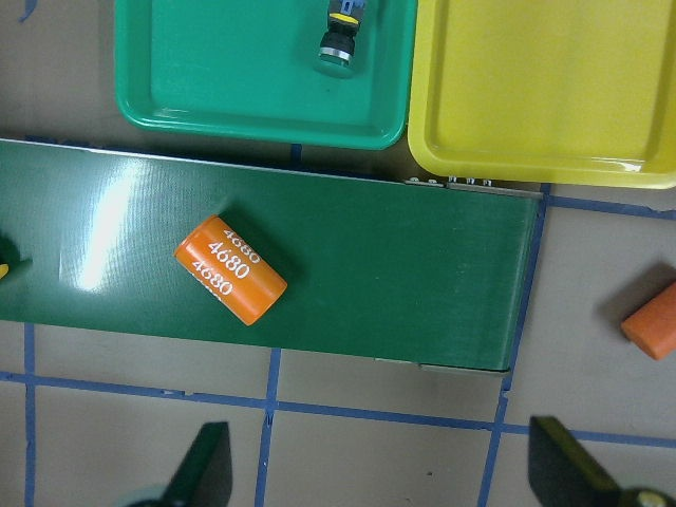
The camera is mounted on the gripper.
the surface at x=364, y=431 or the surface at x=56, y=294 nearer camera = The surface at x=56, y=294.
